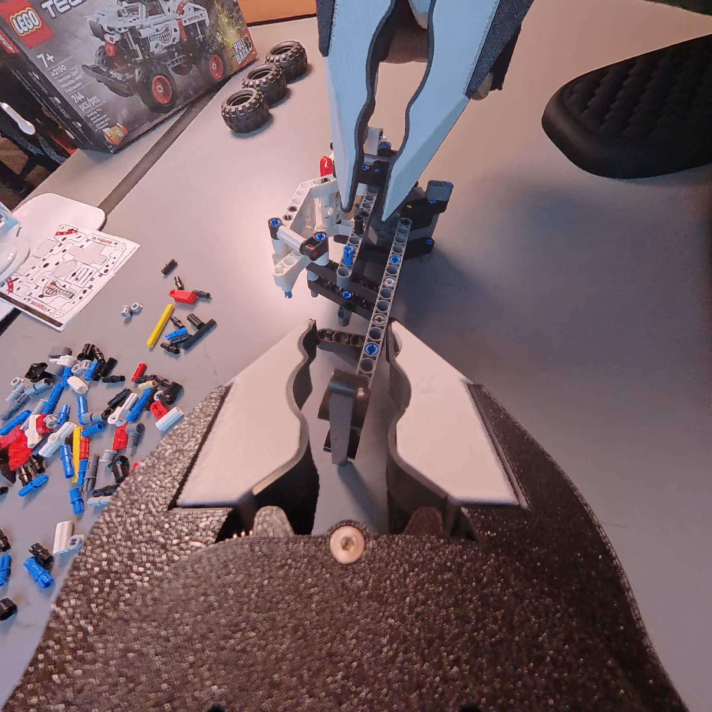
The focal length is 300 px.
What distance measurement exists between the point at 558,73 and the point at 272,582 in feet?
1.49

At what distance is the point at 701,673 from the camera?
0.11 metres

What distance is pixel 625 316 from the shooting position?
0.18m

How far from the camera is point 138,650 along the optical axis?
41 mm

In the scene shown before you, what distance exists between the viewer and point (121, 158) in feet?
1.31

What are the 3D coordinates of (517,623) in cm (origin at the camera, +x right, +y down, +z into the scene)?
(2.3, 3.9, 4.3)

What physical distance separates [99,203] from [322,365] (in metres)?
0.38

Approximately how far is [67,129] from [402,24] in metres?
0.51

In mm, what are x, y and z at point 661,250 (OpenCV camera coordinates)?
(195, -68, 191)

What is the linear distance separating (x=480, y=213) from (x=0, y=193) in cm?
284.3

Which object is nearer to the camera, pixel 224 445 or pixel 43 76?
pixel 224 445

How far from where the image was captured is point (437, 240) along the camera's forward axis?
231 millimetres

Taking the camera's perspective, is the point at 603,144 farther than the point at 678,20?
No

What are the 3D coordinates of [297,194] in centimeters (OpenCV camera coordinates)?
(-3.4, -9.3, 17.2)

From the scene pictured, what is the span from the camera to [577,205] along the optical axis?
21.9 cm

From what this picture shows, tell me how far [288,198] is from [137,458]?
0.25 m

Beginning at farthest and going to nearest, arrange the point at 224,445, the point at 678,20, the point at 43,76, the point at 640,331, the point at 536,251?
the point at 43,76
the point at 678,20
the point at 536,251
the point at 640,331
the point at 224,445

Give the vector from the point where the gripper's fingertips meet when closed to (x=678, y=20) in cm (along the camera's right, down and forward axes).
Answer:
(31.9, -31.7, 14.2)

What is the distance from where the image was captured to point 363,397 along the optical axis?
0.347 ft

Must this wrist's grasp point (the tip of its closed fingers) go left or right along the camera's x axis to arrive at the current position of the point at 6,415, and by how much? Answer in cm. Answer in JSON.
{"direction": "left", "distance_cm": 26.9}

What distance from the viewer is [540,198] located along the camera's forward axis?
22.9 centimetres

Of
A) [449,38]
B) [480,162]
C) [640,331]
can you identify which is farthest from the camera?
[480,162]

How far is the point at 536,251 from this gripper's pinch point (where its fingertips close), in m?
0.15

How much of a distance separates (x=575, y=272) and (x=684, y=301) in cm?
5.7

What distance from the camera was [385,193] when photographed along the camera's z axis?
159 mm

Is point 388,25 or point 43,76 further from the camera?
point 43,76

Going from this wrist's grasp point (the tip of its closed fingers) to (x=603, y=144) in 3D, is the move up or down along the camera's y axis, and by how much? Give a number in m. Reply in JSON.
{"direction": "up", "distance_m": 0.141}
